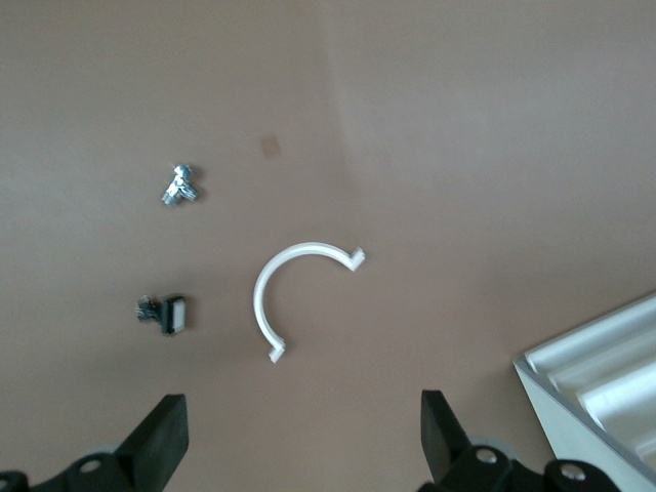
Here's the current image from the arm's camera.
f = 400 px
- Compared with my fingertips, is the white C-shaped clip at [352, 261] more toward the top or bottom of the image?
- Top
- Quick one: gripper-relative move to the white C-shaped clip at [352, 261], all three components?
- Right: 0.038 metres, up: 0.012 metres, forward: 0.389 metres
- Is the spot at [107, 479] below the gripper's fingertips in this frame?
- Yes
